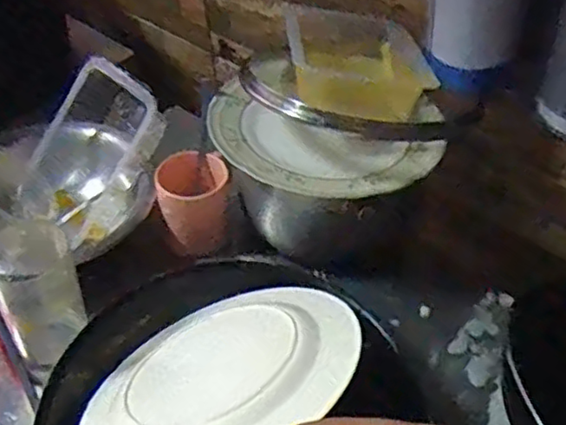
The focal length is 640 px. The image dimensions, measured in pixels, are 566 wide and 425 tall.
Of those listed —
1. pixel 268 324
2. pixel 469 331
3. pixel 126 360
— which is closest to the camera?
pixel 268 324

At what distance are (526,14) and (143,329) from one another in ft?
1.502

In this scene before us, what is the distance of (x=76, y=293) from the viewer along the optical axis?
0.609 meters

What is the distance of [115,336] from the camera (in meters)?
0.589

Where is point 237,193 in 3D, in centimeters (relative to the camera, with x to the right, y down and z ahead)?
(-5.0, -2.1, 70.6)

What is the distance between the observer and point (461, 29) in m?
0.602

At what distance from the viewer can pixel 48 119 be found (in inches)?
29.38

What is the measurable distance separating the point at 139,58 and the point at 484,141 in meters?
0.639

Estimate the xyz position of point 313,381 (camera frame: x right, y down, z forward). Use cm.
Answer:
(2.2, 12.1, 46.4)

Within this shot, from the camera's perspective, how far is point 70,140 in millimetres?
756

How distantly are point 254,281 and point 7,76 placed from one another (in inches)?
31.20

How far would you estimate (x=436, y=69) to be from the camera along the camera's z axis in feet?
2.071

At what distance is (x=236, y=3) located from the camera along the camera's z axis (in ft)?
3.022

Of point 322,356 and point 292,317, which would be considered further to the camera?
point 292,317

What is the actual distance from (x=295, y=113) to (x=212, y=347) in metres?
0.231

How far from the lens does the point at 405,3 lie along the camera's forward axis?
0.714 m

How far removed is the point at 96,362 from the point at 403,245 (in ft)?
1.151

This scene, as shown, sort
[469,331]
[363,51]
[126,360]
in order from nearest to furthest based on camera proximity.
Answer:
[126,360] < [469,331] < [363,51]

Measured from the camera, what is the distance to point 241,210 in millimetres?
719

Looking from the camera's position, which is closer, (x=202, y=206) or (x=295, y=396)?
(x=295, y=396)

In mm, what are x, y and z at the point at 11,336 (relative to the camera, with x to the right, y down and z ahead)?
(-263, 120, 612)

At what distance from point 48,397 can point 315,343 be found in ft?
0.787

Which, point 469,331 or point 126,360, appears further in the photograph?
point 469,331
